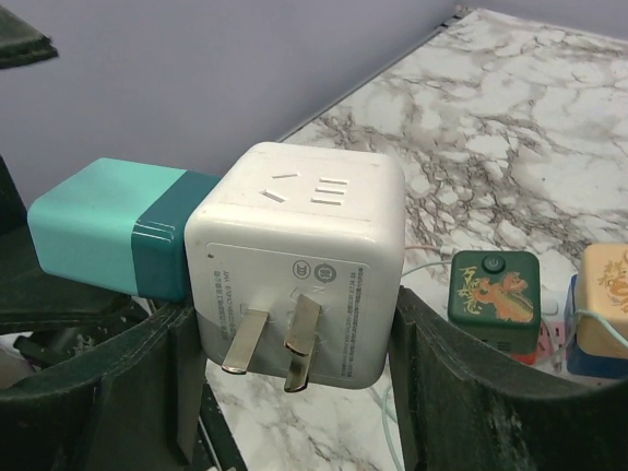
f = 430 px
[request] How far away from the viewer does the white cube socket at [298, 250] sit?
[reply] Roughly 10.3 cm.
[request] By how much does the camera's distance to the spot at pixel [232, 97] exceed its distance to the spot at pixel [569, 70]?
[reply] Roughly 10.0 cm.
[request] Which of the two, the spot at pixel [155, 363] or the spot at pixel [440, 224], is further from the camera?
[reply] The spot at pixel [440, 224].
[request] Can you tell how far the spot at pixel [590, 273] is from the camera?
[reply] Roughly 26.5 cm.
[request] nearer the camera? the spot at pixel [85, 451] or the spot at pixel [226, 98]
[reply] The spot at pixel [85, 451].
